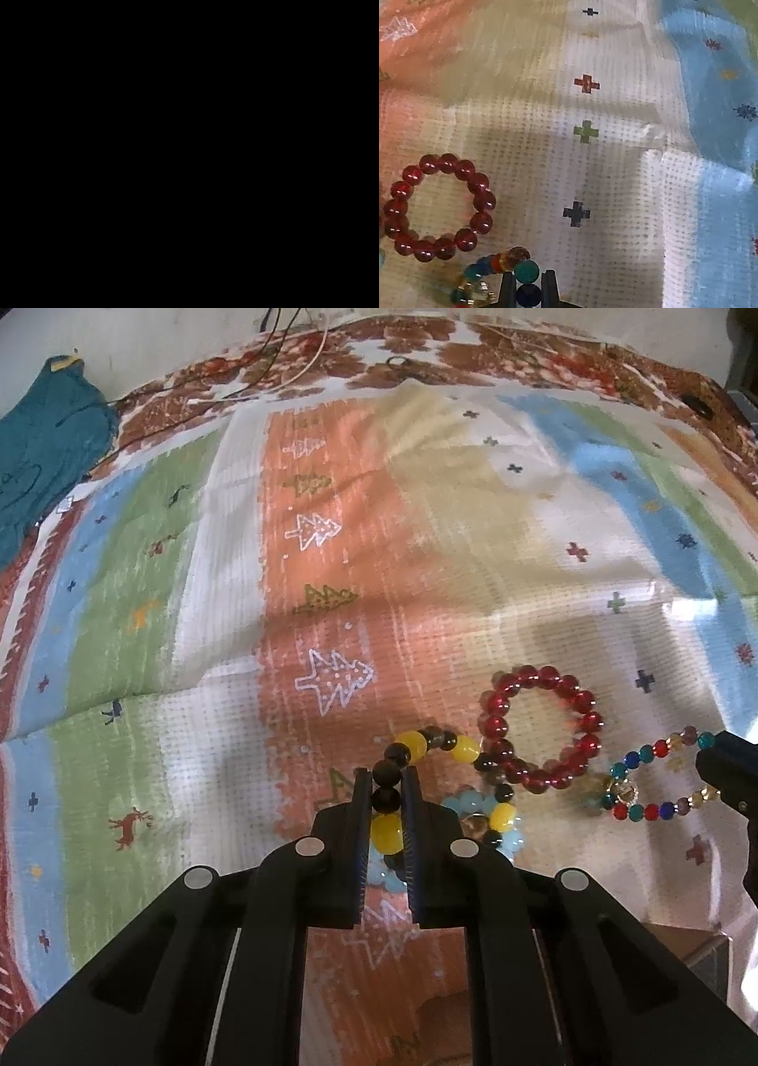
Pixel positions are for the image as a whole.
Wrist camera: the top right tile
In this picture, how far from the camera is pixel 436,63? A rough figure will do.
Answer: Around 10 inches.
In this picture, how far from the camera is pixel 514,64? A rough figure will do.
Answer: Around 10 inches.
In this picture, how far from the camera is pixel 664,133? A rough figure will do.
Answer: Around 8 inches.
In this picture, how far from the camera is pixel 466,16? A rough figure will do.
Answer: Around 11 inches.
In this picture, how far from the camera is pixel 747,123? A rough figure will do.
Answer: Around 10 inches.
